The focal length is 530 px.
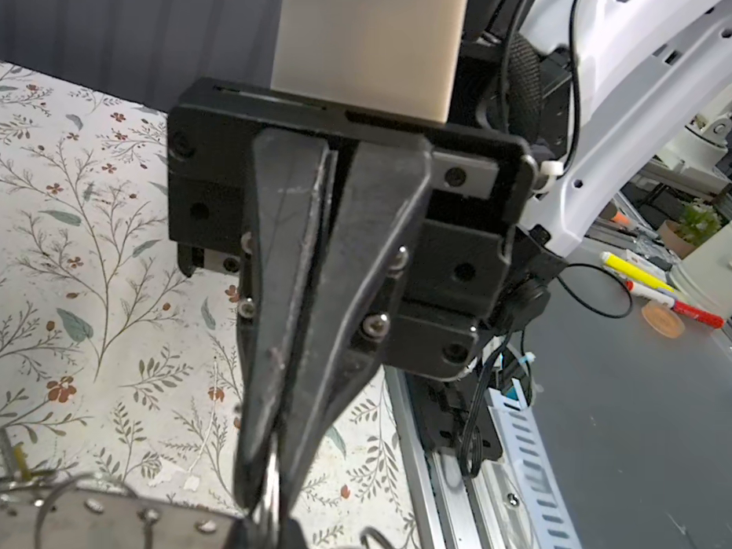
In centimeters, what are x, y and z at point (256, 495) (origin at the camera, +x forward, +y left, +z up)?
(9.2, 2.0, -3.6)

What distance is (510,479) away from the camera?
0.452m

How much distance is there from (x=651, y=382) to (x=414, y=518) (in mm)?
380

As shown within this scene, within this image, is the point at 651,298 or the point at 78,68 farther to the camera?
the point at 651,298

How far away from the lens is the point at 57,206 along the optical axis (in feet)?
1.352

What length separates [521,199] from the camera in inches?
6.17

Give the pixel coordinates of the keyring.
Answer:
(80, 532)

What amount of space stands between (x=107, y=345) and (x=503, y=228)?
295 millimetres

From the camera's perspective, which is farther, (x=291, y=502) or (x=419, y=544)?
(x=419, y=544)

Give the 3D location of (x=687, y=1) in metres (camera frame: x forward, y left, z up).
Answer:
(0.290, -0.153, 0.126)

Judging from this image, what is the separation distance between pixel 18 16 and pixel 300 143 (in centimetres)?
60.5

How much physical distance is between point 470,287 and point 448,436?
0.992 ft

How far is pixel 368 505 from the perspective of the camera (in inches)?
14.67

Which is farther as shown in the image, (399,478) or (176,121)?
(399,478)

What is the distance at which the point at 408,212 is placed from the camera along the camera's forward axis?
0.422 feet

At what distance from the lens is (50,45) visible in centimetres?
56.0

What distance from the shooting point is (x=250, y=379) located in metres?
0.100

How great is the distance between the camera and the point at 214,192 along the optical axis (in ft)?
0.522
